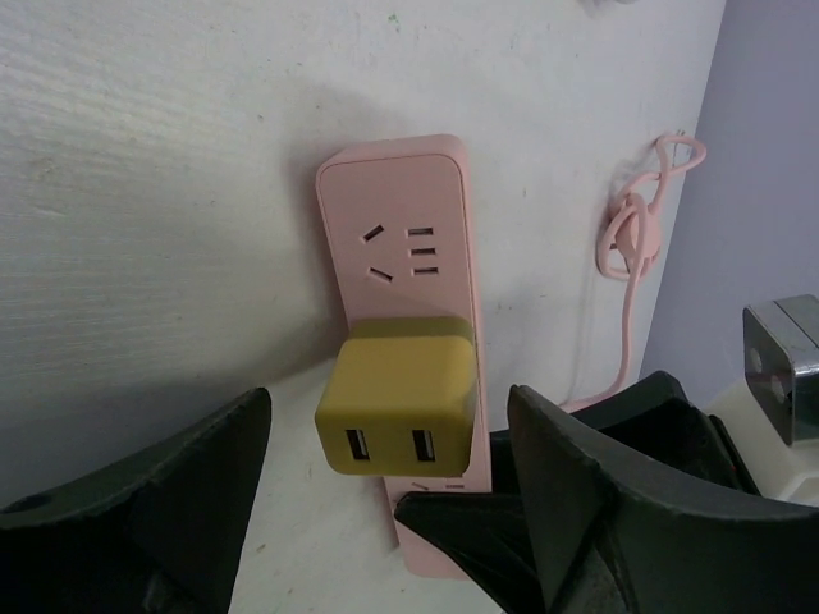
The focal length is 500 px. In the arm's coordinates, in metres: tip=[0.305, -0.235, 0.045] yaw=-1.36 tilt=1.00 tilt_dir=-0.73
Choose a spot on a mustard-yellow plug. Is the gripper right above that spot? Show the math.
Mustard-yellow plug: at (399, 409)
Where the gripper would land: (390, 393)
Error right in the picture ≈ -0.014 m
Error up in the picture ≈ 0.006 m (measured parallel to the ground, though from here the point appears below the landing spot)
Picture right, in the arm's axes = (cos(yaw), sin(yaw)) = (cos(-1.36), sin(-1.36)) = (0.209, -0.978)
Picture up, in the arm's axes = (-sin(yaw), cos(yaw)) = (0.978, 0.209)
Move = error right × picture right + error up × picture up = -0.014 × (0.209, -0.978) + 0.006 × (0.978, 0.209) = (0.003, 0.015) m
Target = tip + move = (0.305, -0.235) + (0.003, 0.015) = (0.308, -0.220) m
Length of the move = √(0.003² + 0.015²) = 0.015 m
Lined up (within 0.02 m)? 0.015 < 0.02, so yes
